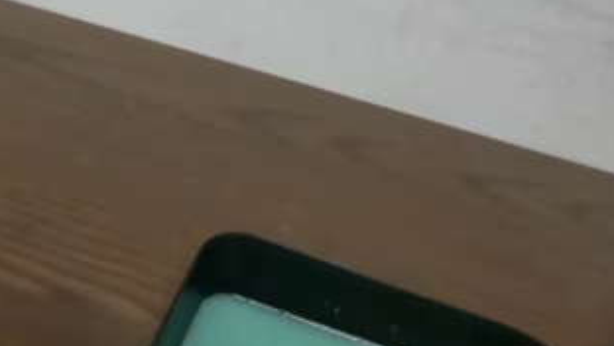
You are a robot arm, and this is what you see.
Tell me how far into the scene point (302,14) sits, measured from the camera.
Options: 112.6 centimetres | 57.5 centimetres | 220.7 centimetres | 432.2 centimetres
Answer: 57.5 centimetres
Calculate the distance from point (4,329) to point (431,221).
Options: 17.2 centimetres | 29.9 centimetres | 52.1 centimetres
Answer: 29.9 centimetres
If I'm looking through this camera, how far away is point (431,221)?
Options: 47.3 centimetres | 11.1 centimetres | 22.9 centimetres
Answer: 47.3 centimetres
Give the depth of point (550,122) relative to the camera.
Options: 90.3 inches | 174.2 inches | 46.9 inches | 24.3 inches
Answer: 24.3 inches
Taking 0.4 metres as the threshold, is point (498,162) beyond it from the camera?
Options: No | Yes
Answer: Yes
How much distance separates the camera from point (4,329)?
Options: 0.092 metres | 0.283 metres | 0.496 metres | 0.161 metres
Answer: 0.283 metres
